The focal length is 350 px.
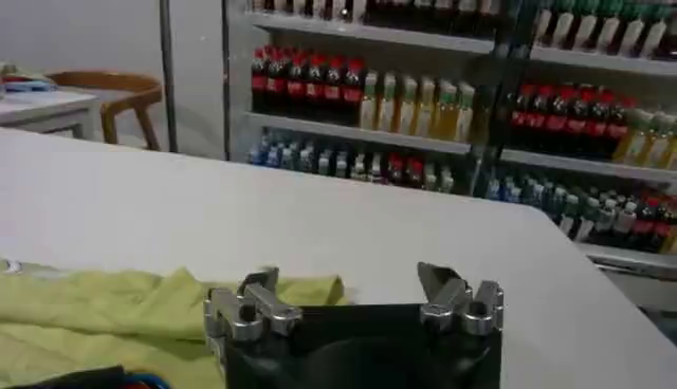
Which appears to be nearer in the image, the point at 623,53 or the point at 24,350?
the point at 24,350

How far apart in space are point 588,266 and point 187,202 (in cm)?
56.6

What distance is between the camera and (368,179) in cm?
141.7

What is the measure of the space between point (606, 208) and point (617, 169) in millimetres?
165

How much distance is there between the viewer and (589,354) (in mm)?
322

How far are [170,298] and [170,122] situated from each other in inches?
77.68

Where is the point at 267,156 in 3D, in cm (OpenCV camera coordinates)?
(-31.7, -18.6, 147.2)

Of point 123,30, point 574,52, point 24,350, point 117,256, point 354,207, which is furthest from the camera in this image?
point 123,30

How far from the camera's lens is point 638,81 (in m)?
1.460

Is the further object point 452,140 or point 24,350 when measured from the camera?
point 452,140

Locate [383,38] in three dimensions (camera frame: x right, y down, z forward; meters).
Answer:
(0.142, -0.564, 1.211)

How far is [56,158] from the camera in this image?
1.965ft

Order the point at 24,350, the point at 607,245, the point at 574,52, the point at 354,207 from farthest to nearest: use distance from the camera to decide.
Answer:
the point at 607,245 → the point at 574,52 → the point at 354,207 → the point at 24,350

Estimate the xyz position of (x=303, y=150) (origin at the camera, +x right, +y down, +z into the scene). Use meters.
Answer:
(-0.161, -0.205, 1.424)

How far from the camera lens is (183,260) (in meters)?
0.383

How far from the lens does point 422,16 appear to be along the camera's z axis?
121.3 cm

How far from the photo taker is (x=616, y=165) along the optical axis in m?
1.267

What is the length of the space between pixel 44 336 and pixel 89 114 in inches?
40.40

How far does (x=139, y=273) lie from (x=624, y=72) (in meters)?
1.857

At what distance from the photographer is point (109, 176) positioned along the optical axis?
22.00 inches

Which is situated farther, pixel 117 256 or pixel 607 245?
pixel 607 245

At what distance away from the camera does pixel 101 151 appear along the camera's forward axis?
2.128 feet

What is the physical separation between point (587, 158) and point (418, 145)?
2.070ft
